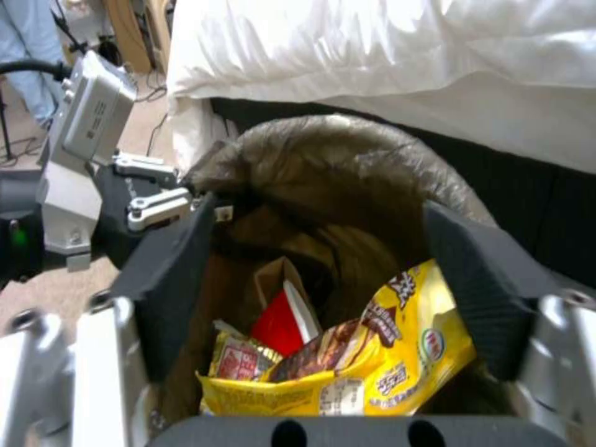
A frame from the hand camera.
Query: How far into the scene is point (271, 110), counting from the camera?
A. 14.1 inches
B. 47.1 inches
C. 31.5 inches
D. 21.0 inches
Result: C.
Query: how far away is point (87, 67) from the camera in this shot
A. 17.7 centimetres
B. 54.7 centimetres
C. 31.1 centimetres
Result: A.
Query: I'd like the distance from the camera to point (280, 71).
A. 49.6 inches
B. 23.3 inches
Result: B.
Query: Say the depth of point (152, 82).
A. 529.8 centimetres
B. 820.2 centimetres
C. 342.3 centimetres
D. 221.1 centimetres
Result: D.
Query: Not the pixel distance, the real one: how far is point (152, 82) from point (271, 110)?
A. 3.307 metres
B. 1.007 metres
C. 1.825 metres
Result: C.
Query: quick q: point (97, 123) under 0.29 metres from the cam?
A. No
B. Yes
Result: B.
